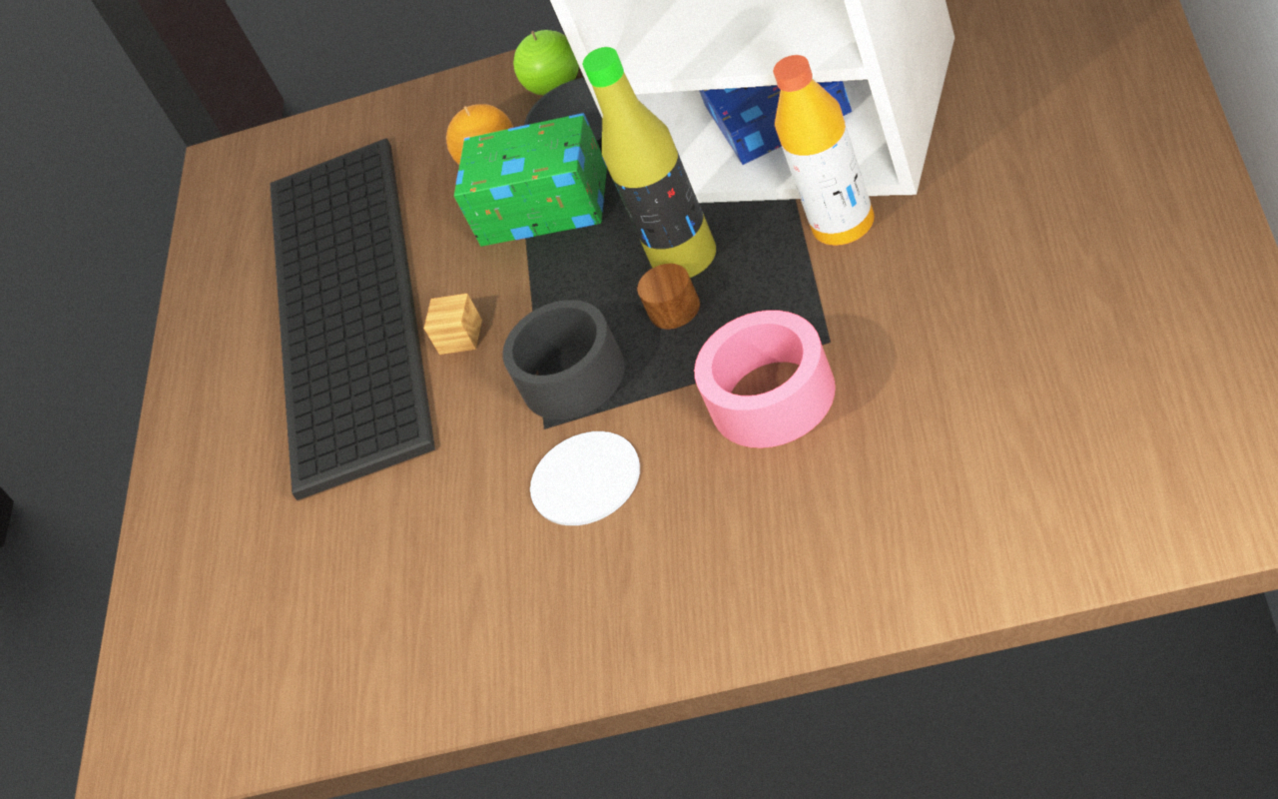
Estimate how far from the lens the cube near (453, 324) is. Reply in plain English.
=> The cube near (453, 324) appears at a camera distance of 1.70 meters.
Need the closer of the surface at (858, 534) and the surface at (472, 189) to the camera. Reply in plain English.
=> When the surface at (858, 534) and the surface at (472, 189) are compared by distance to the camera, the closer is the surface at (858, 534).
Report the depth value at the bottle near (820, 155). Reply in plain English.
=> The camera sees the bottle near (820, 155) at a depth of 1.59 meters.
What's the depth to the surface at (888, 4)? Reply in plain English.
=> From the lens, the surface at (888, 4) is about 1.59 meters away.
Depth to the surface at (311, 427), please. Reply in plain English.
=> The depth of the surface at (311, 427) is 1.71 meters.
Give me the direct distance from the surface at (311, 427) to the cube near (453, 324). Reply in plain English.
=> Measured in 3D, the distance from the surface at (311, 427) to the cube near (453, 324) is 0.16 meters.
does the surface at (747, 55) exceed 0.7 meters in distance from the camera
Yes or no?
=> yes
